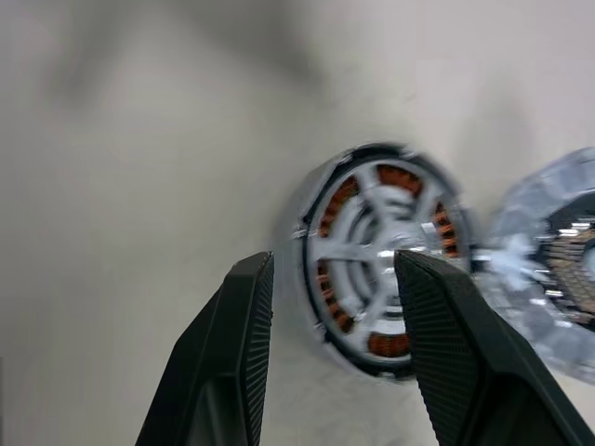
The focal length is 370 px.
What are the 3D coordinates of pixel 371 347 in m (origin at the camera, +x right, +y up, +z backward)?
(0.027, -0.043, -0.128)

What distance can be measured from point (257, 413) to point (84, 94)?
0.369 feet

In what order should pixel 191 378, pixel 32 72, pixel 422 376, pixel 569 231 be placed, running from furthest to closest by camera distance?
pixel 569 231
pixel 32 72
pixel 422 376
pixel 191 378

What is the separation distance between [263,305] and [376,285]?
0.225 feet

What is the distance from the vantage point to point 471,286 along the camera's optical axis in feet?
0.240

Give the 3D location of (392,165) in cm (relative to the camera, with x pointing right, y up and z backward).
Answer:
(4.1, 2.4, -15.2)

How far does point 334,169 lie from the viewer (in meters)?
0.138

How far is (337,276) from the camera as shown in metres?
0.131

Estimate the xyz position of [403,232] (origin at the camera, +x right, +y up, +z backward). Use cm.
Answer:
(4.4, -0.4, -14.9)

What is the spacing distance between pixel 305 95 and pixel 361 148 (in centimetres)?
4.0

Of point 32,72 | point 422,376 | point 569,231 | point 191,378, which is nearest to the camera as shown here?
point 191,378

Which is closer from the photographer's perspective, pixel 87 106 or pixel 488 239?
pixel 87 106

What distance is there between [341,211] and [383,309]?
0.039m

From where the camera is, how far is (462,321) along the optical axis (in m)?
0.065

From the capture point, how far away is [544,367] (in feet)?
0.198

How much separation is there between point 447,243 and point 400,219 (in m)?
0.028

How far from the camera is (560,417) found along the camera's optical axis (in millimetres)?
54

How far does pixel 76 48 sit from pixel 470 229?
0.169 m

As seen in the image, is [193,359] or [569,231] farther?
[569,231]

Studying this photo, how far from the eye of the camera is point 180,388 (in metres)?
0.057

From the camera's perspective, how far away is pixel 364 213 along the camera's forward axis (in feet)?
0.465

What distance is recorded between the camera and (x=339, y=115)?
0.567 feet

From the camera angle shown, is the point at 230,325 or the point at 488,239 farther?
the point at 488,239
